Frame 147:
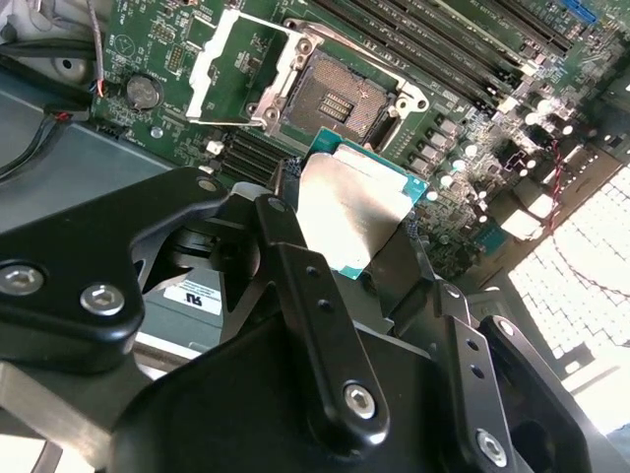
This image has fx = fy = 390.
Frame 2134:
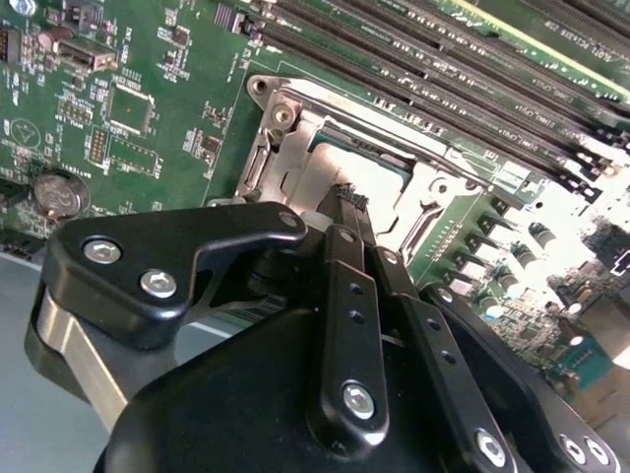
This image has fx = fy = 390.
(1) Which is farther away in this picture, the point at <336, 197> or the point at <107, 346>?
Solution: point at <336, 197>
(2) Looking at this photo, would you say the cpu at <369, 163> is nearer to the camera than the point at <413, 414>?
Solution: no
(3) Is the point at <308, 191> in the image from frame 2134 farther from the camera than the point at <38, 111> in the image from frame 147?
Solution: no
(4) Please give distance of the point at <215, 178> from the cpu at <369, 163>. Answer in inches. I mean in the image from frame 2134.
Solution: 2.6
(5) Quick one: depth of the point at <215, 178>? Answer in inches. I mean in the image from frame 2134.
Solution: 6.6
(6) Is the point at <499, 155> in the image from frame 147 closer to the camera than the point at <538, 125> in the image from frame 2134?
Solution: no
